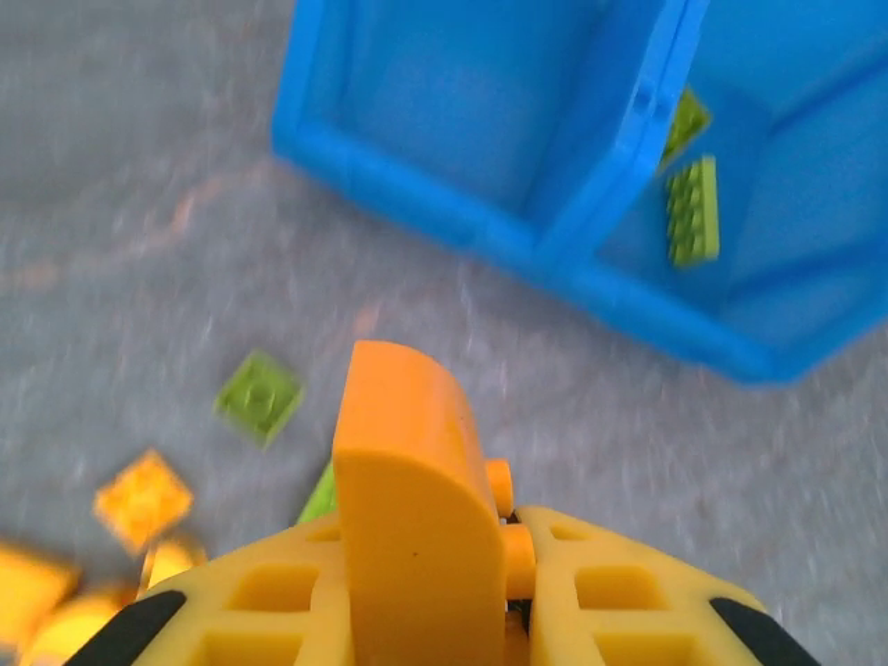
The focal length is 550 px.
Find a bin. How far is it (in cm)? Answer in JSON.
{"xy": [501, 125], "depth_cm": 34.5}
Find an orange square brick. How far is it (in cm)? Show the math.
Pixel: (146, 500)
Endpoints: (109, 529), (175, 476)
Apparent size = √((175 − 109)² + (529 − 476)²) = 85 px
Real size ≈ 4.0 cm
Depth = focal length × real size ÷ apparent size = 550 × 4.0 ÷ 85 = 25.9 cm
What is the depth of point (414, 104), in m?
0.33
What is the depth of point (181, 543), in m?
0.26
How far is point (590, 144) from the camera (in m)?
0.26
